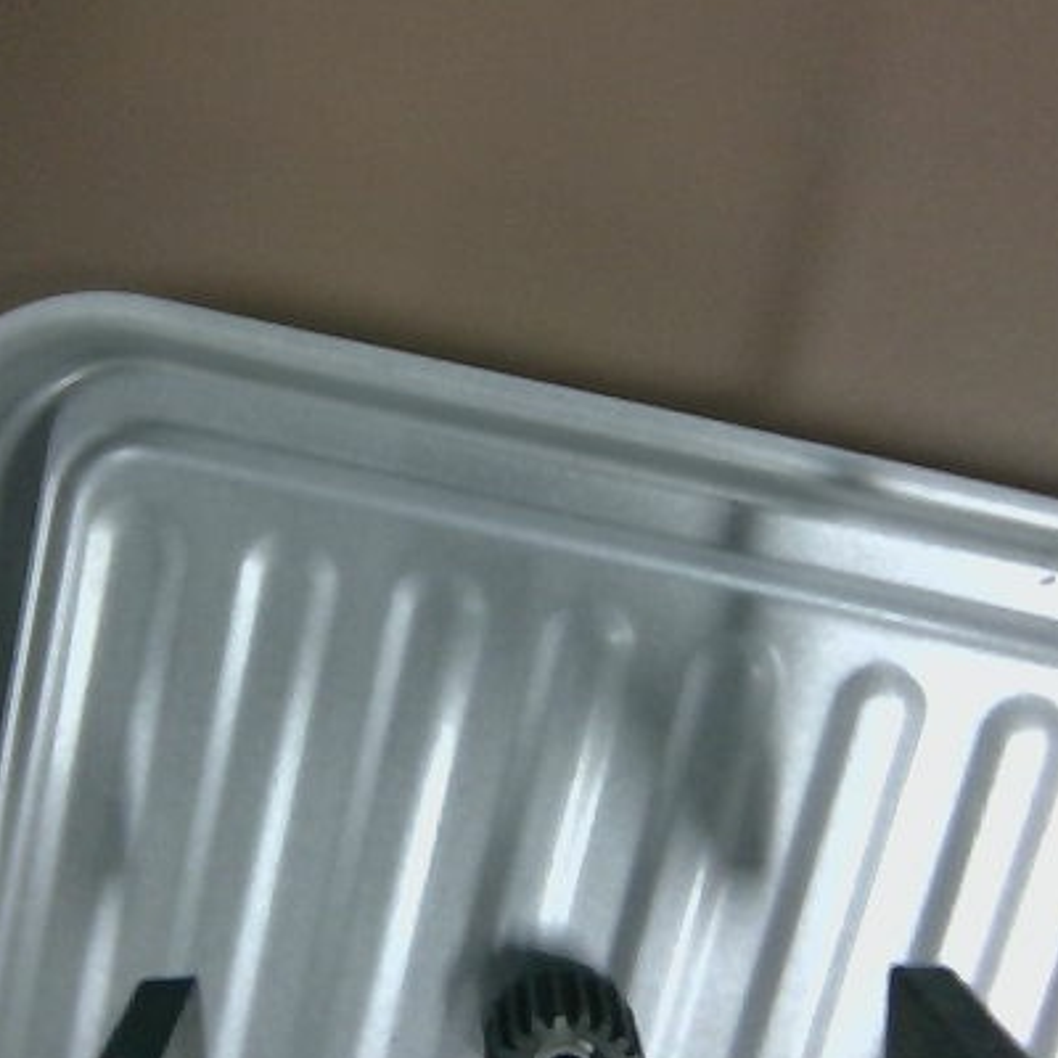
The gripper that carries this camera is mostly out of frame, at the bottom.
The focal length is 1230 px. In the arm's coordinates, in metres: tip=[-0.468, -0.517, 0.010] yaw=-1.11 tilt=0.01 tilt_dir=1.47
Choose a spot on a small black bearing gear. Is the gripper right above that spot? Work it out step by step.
Small black bearing gear: pixel (562, 1048)
Spot straight below the gripper: (535, 995)
Offset right in the image ≈ 0.003 m
Offset up in the image ≈ -0.007 m
Image right, in the arm's axes = (cos(yaw), sin(yaw)) = (cos(-1.11), sin(-1.11)) = (0.445, -0.896)
Image up, in the arm's axes = (-sin(yaw), cos(yaw)) = (0.896, 0.445)
Move = offset right × image right + offset up × image up = 0.003 × (0.445, -0.896) + (-0.007) × (0.896, 0.445) = (-0.005, -0.006) m
Goal = tip + move = (-0.468, -0.517) + (-0.005, -0.006) = (-0.473, -0.523) m
Length of the move = √((-0.005)² + (-0.006)²) = 0.008 m
Lined up (within 0.02 m)? 0.008 < 0.02, so yes
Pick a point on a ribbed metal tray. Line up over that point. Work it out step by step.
Ribbed metal tray: pixel (316, 673)
Spot straight below the gripper: (535, 995)
Offset right in the image ≈ -0.029 m
Offset up in the image ≈ 0.043 m
Image right, in the arm's axes = (cos(yaw), sin(yaw)) = (cos(-1.11), sin(-1.11)) = (0.445, -0.896)
Image up, in the arm's axes = (-sin(yaw), cos(yaw)) = (0.896, 0.445)
Move = offset right × image right + offset up × image up = -0.029 × (0.445, -0.896) + 0.043 × (0.896, 0.445) = (0.026, 0.045) m
Goal = tip + move = (-0.468, -0.517) + (0.026, 0.045) = (-0.442, -0.472) m
Length of the move = √(0.026² + 0.045²) = 0.052 m
Already lined up (within 0.02 m)? 0.052 ≥ 0.02, so no
